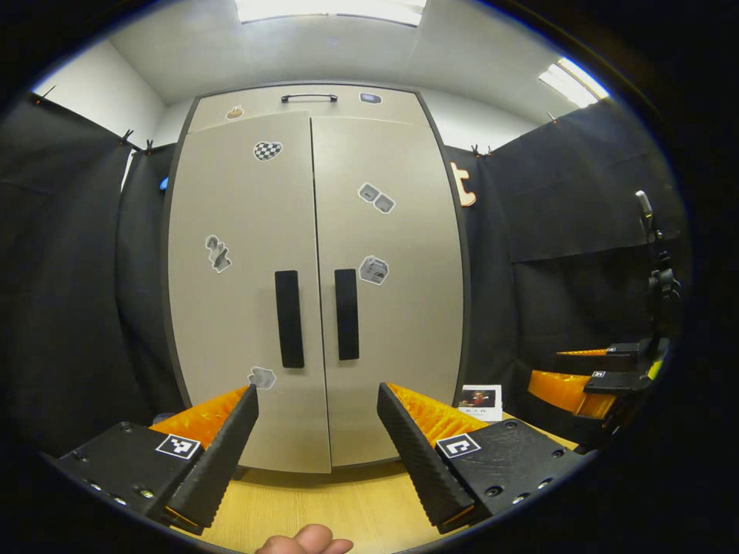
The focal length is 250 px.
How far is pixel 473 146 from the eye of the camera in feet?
3.882

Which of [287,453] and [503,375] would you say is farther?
[503,375]

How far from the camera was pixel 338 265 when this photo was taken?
13.53 inches

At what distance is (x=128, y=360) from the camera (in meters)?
0.544

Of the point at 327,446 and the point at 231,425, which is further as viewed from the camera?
the point at 327,446

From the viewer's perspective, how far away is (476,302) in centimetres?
107.7

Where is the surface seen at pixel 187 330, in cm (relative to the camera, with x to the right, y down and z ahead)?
(-26.9, 9.3, 28.7)

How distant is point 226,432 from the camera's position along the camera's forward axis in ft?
0.242

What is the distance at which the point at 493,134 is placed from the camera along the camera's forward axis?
1.230 m

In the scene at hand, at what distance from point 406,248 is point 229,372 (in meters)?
0.346

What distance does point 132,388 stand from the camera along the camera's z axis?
51.8cm

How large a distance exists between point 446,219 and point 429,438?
38.0 cm

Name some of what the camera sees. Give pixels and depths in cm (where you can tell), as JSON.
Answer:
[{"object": "shoe cabinet", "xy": [315, 278], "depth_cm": 33.4}, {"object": "black vertical handle", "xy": [289, 318], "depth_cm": 30.9}, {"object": "wooden table", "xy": [312, 503]}]

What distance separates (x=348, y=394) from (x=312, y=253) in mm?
250

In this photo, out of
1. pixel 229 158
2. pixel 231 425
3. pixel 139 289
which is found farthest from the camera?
pixel 139 289

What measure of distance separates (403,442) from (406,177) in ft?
1.319

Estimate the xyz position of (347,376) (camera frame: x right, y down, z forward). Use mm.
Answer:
(-28, 170, 342)

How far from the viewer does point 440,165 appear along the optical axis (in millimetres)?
402
